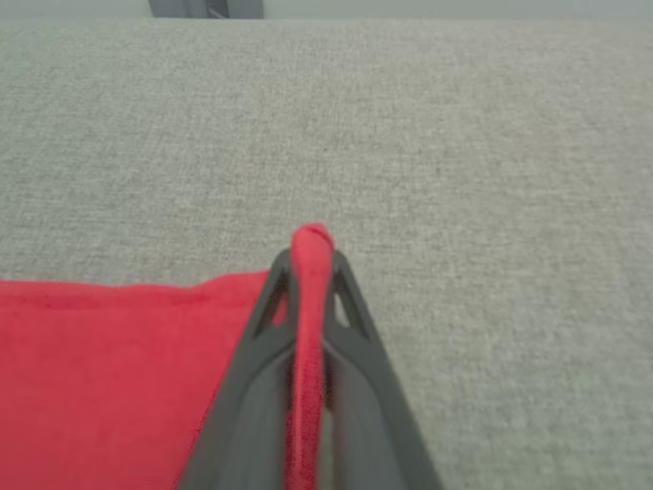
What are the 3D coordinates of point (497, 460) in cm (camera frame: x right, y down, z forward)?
(3.5, 4.4, 9.8)

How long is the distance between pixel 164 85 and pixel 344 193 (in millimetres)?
91

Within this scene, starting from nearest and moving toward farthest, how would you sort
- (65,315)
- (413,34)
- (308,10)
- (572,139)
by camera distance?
1. (65,315)
2. (572,139)
3. (413,34)
4. (308,10)

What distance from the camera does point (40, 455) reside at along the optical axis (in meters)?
0.095

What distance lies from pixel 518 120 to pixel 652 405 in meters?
0.104

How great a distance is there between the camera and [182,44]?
21.3 cm

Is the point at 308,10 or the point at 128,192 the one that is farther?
the point at 308,10

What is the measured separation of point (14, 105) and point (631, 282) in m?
0.212

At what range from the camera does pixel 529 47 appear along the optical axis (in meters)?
0.209

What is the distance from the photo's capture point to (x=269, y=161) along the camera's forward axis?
0.158 metres

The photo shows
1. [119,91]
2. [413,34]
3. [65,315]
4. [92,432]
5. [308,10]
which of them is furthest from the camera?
[308,10]

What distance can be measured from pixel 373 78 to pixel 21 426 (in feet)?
0.526

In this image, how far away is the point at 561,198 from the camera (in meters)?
0.147

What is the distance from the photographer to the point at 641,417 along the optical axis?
104 mm

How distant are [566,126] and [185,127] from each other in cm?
13.0

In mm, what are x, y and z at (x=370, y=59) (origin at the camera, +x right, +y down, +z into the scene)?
(17, -74, 202)

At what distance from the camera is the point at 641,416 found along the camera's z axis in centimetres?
10.4

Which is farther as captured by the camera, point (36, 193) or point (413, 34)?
point (413, 34)

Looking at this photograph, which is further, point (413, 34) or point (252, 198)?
point (413, 34)

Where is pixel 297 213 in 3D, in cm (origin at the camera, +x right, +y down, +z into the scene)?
(-0.8, -0.9, 14.2)

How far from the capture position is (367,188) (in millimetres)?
150

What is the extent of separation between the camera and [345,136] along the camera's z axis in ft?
0.548
